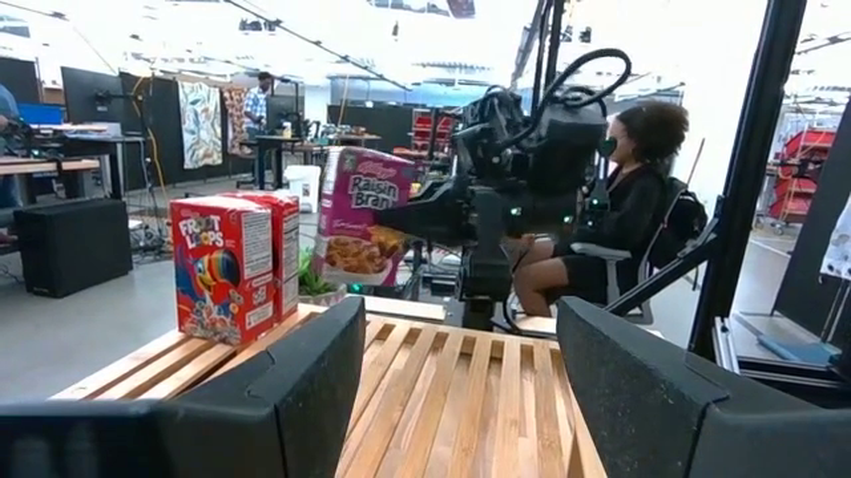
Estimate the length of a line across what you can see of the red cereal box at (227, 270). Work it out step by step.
Physical span ≈ 8.1 cm
Opposite edges: (176, 273), (272, 268)
Span in the image = √((272 − 176)² + (273 − 268)²) = 96 px
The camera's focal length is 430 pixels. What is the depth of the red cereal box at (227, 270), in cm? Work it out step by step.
Depth = focal length × physical span / span in the image = 430 × 8.1 / 96 = 36.3 cm
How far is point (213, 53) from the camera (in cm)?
469.0
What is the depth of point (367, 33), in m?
4.695
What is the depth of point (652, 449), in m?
0.070
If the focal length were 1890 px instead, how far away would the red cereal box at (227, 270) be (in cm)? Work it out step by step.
Depth = focal length × physical span / span in the image = 1890 × 8.1 / 96 = 159.5 cm
